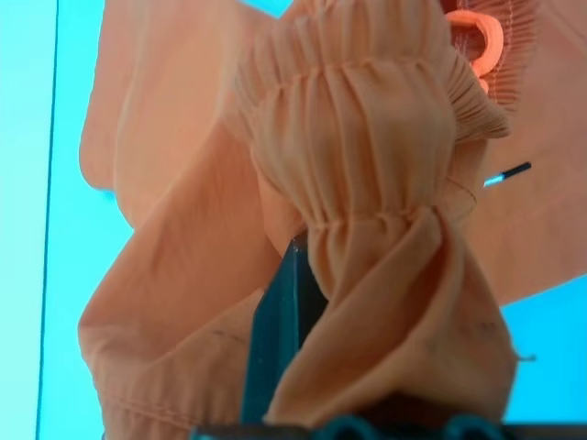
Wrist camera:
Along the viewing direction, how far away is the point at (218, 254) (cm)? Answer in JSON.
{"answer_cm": 11.0}

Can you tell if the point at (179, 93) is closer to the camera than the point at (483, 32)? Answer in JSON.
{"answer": false}

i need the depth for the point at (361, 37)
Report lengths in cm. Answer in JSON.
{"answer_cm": 6.1}

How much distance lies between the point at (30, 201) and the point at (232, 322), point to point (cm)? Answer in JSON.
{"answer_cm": 28.4}

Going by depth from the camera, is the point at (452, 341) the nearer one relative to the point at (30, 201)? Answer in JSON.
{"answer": true}

